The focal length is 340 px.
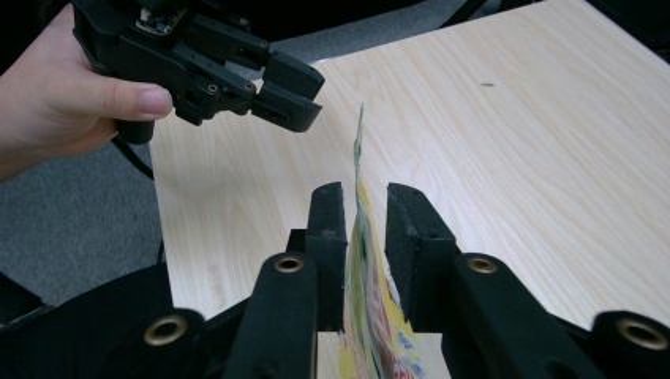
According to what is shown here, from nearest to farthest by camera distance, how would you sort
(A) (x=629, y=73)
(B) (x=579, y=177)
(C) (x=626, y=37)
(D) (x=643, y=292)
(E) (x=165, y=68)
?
1. (E) (x=165, y=68)
2. (D) (x=643, y=292)
3. (B) (x=579, y=177)
4. (A) (x=629, y=73)
5. (C) (x=626, y=37)

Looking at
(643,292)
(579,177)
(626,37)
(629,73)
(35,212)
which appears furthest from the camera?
(35,212)

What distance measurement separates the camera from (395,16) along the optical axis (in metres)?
1.425

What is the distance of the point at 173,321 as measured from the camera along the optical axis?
6.0 centimetres

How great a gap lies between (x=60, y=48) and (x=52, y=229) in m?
1.066

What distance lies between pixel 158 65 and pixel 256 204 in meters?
0.168

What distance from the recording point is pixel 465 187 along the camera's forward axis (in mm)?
331

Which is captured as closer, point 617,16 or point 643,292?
point 643,292

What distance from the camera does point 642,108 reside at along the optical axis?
37.6cm

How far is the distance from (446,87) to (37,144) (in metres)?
0.375

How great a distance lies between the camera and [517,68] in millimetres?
409

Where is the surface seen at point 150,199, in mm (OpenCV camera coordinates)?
(-554, 32, 1031)

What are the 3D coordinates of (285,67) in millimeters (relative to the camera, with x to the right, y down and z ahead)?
(-34, -83, 234)

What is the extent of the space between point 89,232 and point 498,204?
1.093m

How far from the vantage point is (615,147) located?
35.0 centimetres

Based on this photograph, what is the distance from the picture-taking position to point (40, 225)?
99.8cm

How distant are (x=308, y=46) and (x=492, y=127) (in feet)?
3.683

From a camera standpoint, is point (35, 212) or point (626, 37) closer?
point (626, 37)

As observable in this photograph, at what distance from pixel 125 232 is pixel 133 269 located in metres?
0.118

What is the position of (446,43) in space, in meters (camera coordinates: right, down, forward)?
(0.142, -0.185, 0.433)

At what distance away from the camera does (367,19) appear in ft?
4.637

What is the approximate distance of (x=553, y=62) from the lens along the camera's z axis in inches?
16.30

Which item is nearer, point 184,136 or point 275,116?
point 275,116
